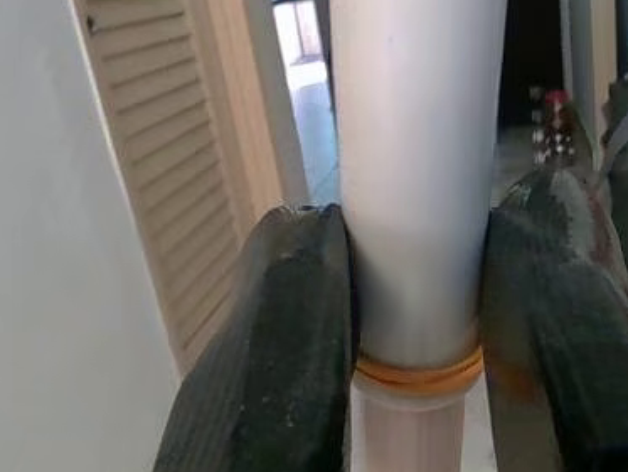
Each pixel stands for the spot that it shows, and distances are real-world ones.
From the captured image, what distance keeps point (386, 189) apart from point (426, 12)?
0.87 inches

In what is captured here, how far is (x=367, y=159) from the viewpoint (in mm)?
84

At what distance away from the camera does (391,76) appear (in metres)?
0.077

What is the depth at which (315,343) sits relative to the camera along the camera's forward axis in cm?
6.7

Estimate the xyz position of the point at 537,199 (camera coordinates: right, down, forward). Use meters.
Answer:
(0.032, -0.005, 0.096)

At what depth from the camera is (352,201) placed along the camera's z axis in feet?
0.292

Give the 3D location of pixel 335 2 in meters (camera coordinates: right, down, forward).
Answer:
(0.003, -0.027, 0.078)

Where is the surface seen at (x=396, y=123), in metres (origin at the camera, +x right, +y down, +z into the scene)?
(0.010, -0.013, 0.079)

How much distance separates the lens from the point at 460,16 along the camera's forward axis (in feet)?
0.240

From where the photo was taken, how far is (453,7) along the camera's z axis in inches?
2.86

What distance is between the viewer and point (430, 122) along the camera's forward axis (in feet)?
0.259

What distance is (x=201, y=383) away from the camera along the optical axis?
0.066 meters

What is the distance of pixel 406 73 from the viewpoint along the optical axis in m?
0.076
